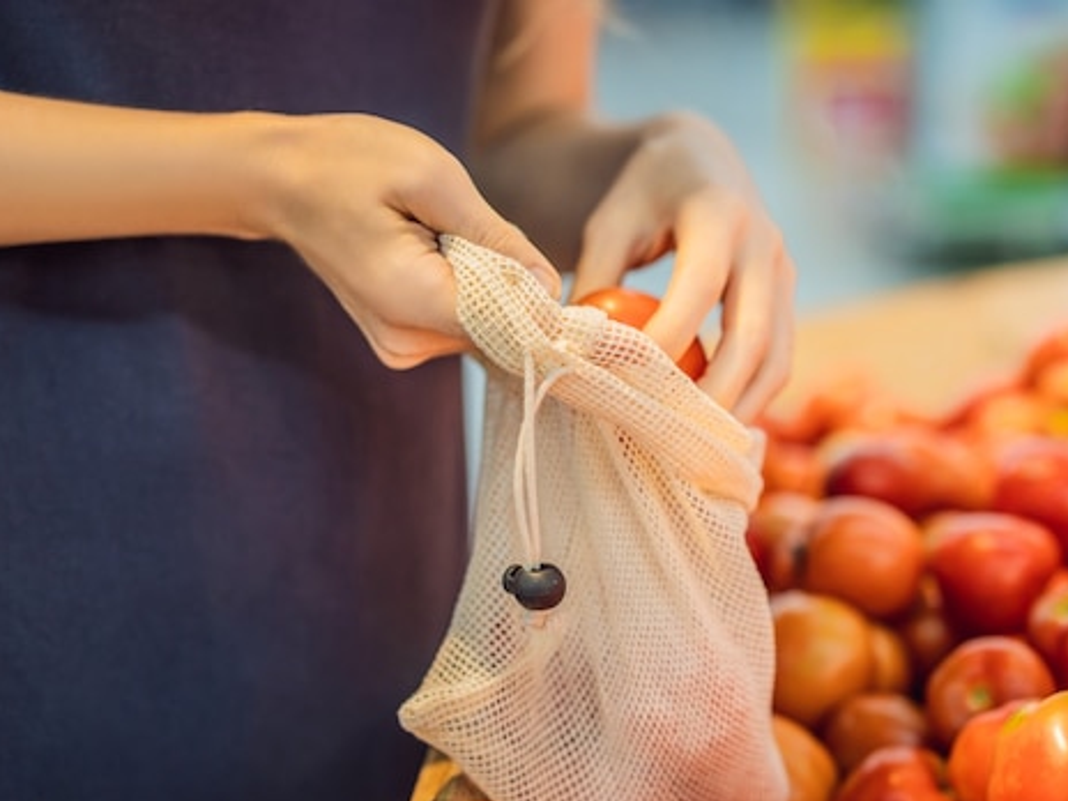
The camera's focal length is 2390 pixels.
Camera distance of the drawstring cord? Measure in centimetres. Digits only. 90.4
